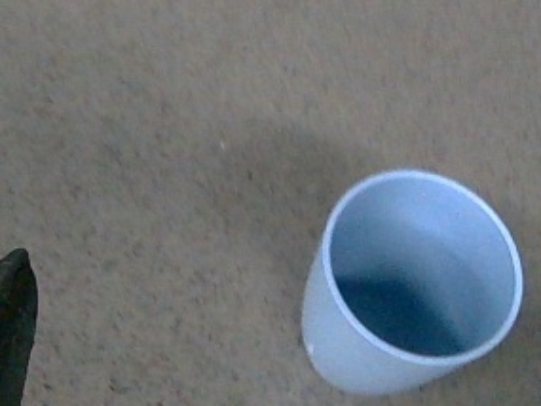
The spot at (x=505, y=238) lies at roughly 29 cm from the camera.
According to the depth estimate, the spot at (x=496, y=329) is 28 cm from the camera.
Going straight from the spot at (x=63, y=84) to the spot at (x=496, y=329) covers 26 cm.
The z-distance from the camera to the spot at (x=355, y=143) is 42 cm.
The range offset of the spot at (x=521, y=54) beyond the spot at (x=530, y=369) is 10 cm.
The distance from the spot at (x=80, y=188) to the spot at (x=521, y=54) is 29 cm.
